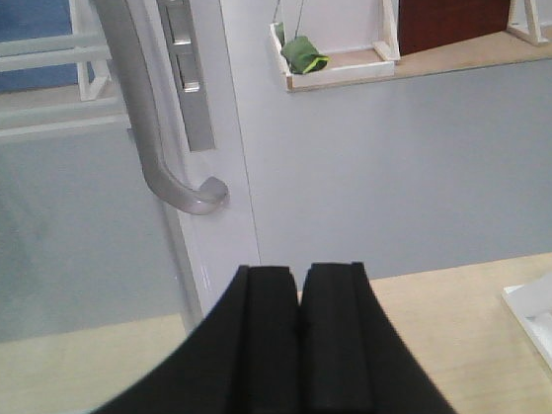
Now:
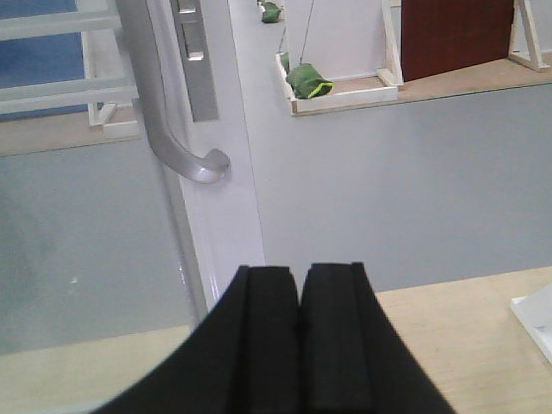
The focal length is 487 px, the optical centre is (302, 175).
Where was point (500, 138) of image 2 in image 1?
[496, 118]
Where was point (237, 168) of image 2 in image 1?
[235, 194]
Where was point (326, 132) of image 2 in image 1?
[321, 110]
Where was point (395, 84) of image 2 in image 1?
[392, 58]
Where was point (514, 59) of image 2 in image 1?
[513, 32]
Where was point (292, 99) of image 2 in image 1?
[287, 74]
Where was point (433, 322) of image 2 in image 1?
[426, 310]
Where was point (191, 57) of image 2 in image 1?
[186, 88]
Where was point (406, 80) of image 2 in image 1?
[403, 54]
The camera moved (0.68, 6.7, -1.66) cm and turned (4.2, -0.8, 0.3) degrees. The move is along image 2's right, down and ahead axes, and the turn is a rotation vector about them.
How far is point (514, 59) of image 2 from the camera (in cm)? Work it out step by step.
In image 1: (513, 32)
Lens distortion: small
Without the rotation = (513, 32) rotated by (-4.2, 0.8, -0.3) degrees = (516, 68)
Parallax in y = 68 − 59 = 9 px, too small to triangulate
Estimated depth ≈ 317.8 cm
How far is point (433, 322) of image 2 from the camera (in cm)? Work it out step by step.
In image 1: (426, 310)
Lens distortion: small
Without the rotation = (426, 310) rotated by (-4.2, 0.8, -0.3) degrees = (437, 349)
Parallax in y = 349 − 322 = 27 px
Pixels from centre = 349 − 175 = 174 px
Depth = (focal length × move down − pixels from centre × move ahead) / parallax = (487 × 6.7 − 174 × (-1.66)) / 27 = (3262.9 − (-288.84)) / 27 = 3551.74 / 27 = 131.5 cm
